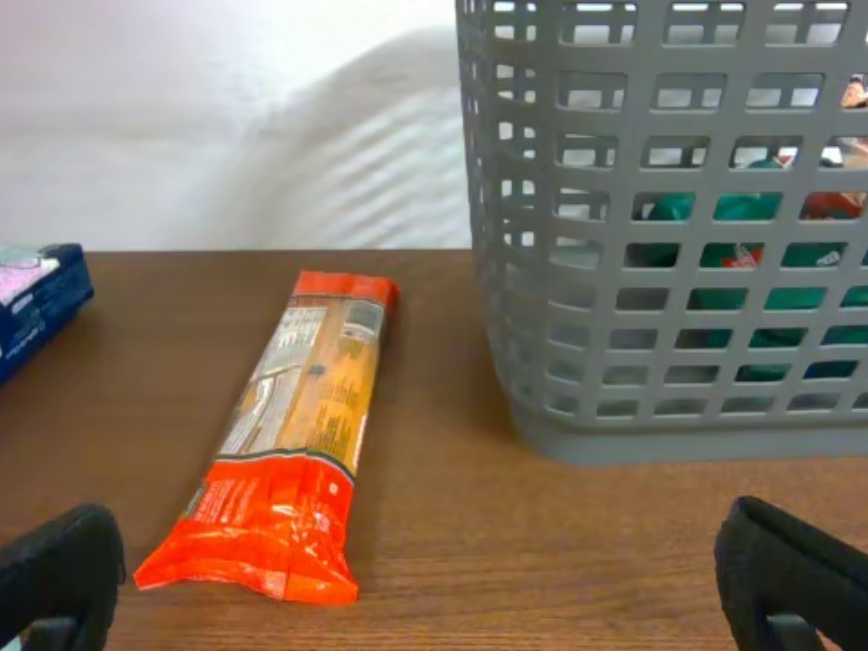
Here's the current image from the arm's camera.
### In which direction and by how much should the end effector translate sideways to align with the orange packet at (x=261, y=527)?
It comes to 7.7 cm left.

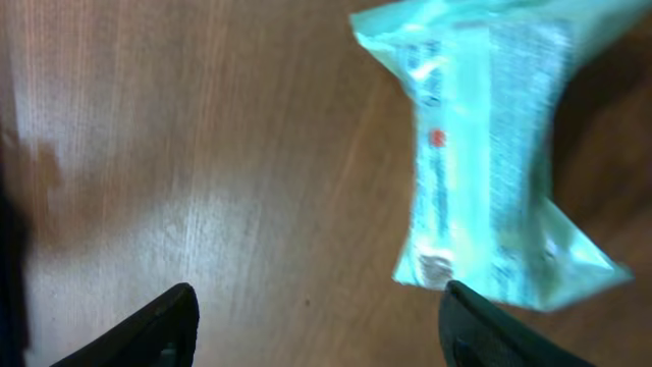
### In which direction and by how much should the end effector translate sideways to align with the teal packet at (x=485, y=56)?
It comes to 4.7 cm right.

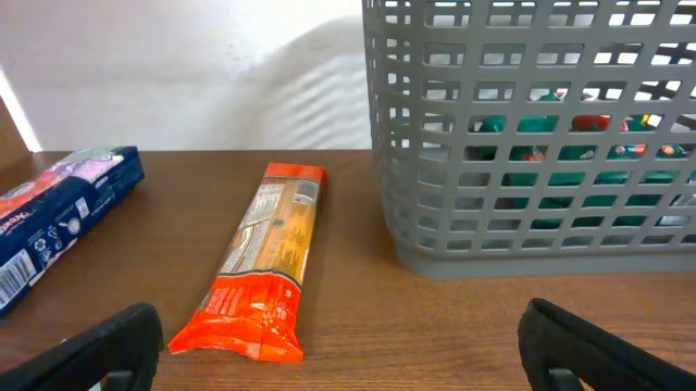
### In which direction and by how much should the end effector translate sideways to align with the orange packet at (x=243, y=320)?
It comes to 7.8 cm left.

